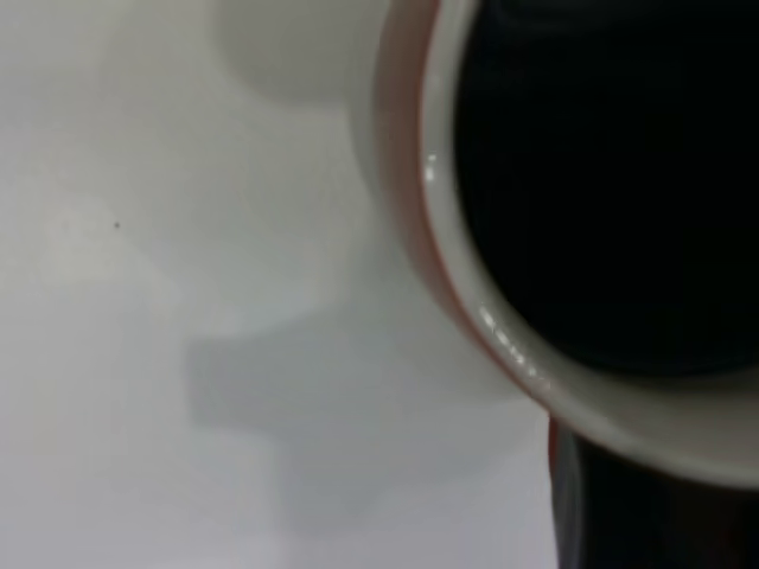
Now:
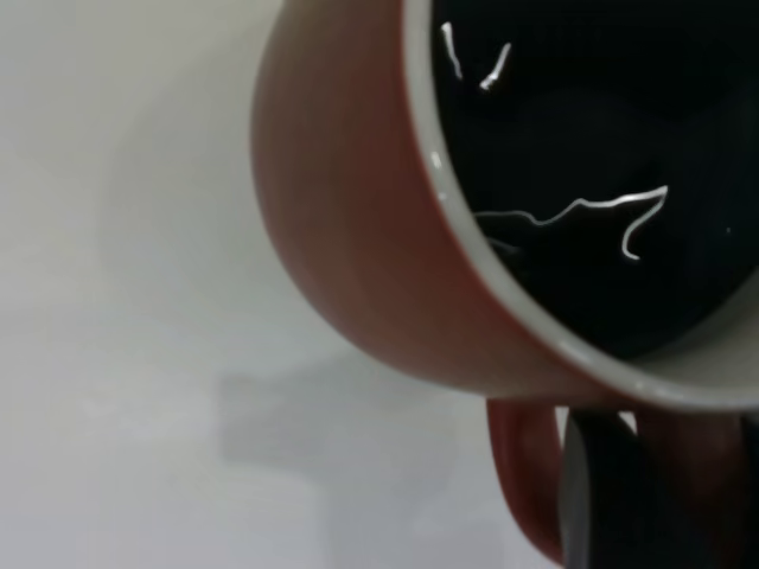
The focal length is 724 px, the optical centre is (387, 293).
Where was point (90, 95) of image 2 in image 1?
out of view
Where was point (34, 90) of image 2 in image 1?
out of view
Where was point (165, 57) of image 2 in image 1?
out of view
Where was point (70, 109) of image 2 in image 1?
out of view
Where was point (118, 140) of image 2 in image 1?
out of view
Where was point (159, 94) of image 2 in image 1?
out of view
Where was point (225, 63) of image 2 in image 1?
out of view
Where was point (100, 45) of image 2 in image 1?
out of view
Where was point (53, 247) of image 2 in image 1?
out of view
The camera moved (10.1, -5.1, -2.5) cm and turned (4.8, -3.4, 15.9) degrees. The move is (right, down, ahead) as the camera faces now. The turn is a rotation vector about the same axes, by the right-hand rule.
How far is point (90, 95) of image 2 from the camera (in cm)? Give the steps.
Same point in image 1: out of view, so can't triangulate
Estimated depth ≈ 18.7 cm
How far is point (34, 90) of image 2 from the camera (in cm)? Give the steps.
Same point in image 1: out of view, so can't triangulate
Estimated depth ≈ 18.7 cm
